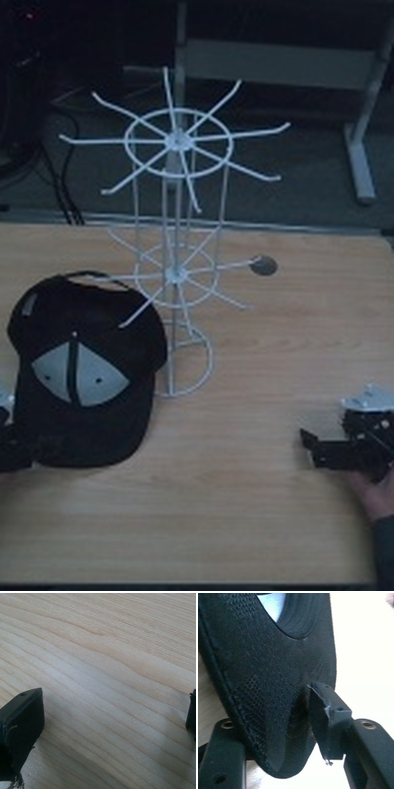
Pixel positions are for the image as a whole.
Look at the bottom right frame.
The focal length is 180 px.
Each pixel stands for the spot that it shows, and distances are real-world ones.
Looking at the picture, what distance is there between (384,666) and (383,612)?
126 mm

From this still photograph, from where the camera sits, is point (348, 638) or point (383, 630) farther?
point (383, 630)

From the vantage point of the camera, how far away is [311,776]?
0.135m

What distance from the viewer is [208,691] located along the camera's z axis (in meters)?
0.127

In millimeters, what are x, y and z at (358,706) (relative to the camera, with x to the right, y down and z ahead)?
(62, 15, 188)

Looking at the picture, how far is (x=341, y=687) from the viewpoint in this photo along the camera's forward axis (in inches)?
7.48

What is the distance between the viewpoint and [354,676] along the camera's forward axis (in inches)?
8.12

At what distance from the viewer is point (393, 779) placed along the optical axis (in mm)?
51

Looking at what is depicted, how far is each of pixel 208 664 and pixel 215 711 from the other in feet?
0.267

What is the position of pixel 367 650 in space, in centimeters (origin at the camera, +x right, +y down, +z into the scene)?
(9.0, -5.2, 24.1)

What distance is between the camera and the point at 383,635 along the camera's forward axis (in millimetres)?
277

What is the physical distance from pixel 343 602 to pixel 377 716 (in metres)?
0.177

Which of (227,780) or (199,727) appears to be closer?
(227,780)

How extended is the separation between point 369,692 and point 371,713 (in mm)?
26

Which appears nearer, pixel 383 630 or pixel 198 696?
pixel 198 696

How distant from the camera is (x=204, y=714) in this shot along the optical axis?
0.388ft

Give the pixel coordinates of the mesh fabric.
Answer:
(270, 694)

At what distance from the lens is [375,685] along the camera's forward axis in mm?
215
